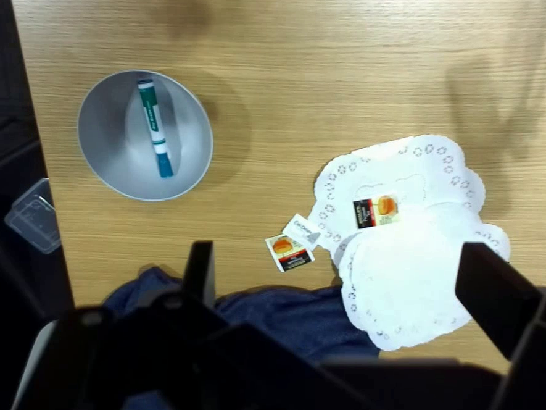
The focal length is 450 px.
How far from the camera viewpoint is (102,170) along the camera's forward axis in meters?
0.587

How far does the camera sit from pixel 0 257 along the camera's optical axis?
984mm

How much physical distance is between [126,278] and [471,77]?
0.582 metres

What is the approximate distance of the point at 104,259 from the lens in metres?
0.710

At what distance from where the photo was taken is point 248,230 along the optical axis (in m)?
0.688

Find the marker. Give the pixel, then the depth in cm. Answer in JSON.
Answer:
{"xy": [155, 129], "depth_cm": 58.7}

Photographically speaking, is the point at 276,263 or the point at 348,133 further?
the point at 276,263

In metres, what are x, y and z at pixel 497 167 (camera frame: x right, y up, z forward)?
(0.311, 0.053, 0.647)

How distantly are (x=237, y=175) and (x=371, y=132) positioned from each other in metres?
0.195

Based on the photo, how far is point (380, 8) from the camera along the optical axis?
0.561 m

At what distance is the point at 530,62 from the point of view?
58.9 centimetres

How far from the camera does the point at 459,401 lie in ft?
0.285

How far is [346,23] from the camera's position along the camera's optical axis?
1.863 feet

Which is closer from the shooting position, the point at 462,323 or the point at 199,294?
the point at 199,294

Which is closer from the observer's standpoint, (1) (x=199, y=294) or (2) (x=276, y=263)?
(1) (x=199, y=294)

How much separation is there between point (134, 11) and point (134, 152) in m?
0.183

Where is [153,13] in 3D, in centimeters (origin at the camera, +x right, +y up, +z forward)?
(-15.0, 23.9, 56.0)

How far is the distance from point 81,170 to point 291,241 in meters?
0.328
